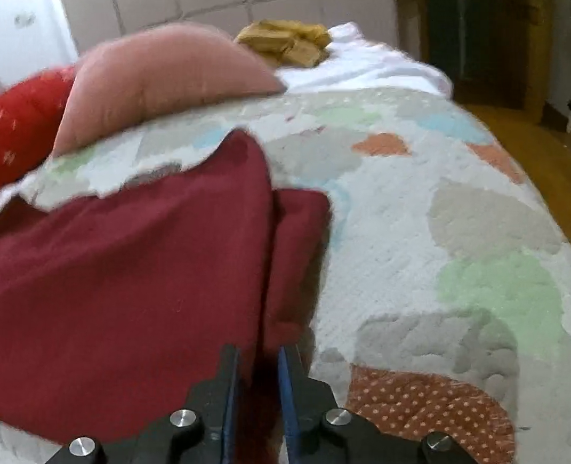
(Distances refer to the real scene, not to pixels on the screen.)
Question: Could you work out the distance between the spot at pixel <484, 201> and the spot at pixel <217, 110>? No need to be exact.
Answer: 42 centimeters.

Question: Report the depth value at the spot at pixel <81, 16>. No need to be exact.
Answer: 160 centimeters.

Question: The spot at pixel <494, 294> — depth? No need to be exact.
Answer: 17 centimeters.

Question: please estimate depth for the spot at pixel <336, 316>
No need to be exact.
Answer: 18 centimeters.

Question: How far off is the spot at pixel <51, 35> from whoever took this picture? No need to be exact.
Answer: 152 centimeters.

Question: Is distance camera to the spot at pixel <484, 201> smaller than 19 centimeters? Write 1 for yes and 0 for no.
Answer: 0

